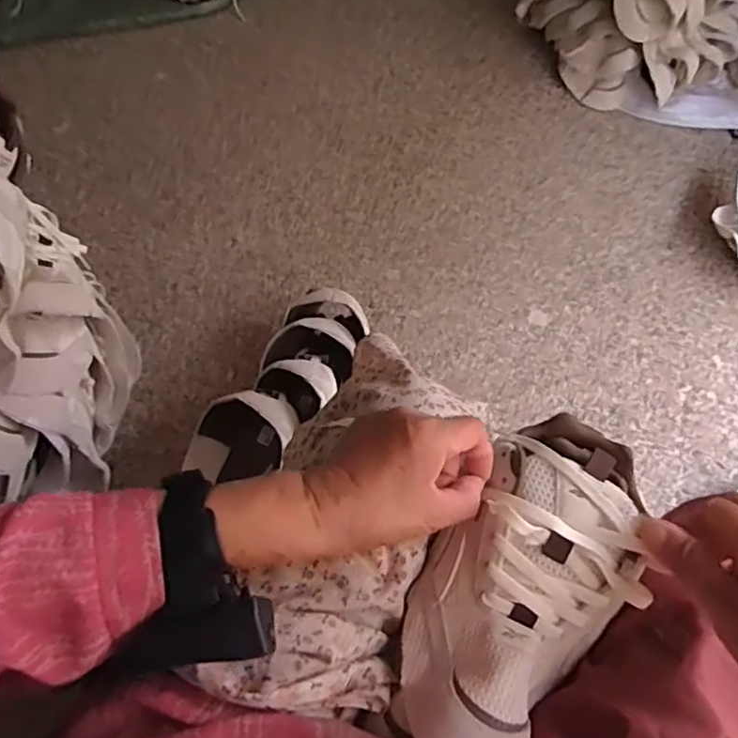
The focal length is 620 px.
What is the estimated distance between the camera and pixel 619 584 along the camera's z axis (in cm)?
36.3

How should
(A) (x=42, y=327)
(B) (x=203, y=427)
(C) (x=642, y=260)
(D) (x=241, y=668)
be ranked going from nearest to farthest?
1. (D) (x=241, y=668)
2. (A) (x=42, y=327)
3. (B) (x=203, y=427)
4. (C) (x=642, y=260)

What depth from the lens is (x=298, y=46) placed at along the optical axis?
1.285m

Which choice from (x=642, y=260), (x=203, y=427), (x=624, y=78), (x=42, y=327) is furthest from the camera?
(x=624, y=78)

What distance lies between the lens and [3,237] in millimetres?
528

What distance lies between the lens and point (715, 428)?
2.911 ft

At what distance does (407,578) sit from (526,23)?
4.258 feet

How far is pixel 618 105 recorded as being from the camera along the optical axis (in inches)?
46.88

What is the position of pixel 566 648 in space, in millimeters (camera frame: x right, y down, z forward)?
(122, 172, 376)

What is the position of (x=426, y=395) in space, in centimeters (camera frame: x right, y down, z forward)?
(4.3, 2.0, 45.2)

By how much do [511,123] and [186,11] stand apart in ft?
2.404

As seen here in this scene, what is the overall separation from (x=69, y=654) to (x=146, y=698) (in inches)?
3.00

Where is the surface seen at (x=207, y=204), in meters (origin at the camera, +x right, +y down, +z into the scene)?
(-0.284, -0.290, 1.094)

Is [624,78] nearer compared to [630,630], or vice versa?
[630,630]

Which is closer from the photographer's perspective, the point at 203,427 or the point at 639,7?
the point at 203,427

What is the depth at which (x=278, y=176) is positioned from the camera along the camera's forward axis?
1.122 metres

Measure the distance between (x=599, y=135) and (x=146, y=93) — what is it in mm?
877

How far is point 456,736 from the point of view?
33.8cm

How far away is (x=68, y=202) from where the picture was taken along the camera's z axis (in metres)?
1.079

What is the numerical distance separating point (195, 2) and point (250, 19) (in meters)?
0.116

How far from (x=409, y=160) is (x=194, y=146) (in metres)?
0.398

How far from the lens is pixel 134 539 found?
30.3 cm

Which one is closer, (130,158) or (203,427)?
(203,427)
